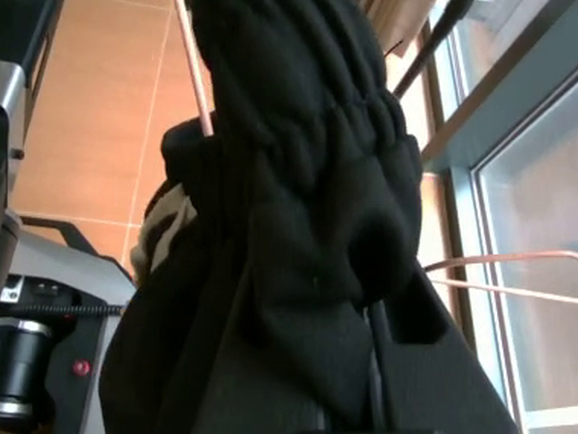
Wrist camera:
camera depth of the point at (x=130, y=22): 5.2 feet
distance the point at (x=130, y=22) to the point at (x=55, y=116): 1.4 feet
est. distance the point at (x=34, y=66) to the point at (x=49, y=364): 2.1 feet
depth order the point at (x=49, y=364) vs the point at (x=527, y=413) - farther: the point at (x=527, y=413)
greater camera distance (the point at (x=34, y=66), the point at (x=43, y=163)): the point at (x=43, y=163)
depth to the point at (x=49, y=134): 4.5 feet
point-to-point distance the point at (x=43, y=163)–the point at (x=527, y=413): 5.0 feet
